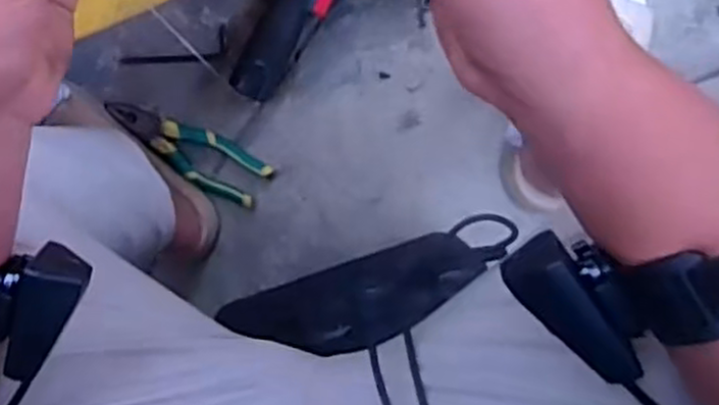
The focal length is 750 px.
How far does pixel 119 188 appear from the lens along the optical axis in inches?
25.87

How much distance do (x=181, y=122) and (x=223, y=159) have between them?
0.07m

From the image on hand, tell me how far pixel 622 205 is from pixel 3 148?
0.27 m

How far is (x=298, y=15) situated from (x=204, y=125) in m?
0.17

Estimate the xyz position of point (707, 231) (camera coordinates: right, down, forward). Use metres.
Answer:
(0.125, 0.009, 0.317)

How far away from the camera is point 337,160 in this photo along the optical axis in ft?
3.01

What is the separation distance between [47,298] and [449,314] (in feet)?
0.88

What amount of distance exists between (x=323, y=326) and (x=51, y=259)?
0.41 metres

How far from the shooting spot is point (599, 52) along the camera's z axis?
1.008 ft

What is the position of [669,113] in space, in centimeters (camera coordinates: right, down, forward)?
(11.2, -3.4, 31.2)

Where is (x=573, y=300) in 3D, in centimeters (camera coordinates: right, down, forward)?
(9.0, 4.2, 36.6)

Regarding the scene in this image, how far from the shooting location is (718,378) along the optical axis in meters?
0.36

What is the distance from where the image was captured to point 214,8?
87.0cm

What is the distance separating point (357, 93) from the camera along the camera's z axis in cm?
89.8

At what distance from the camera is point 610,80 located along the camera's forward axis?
0.31 meters

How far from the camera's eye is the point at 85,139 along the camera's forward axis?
0.64 m

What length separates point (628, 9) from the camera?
87.2 centimetres
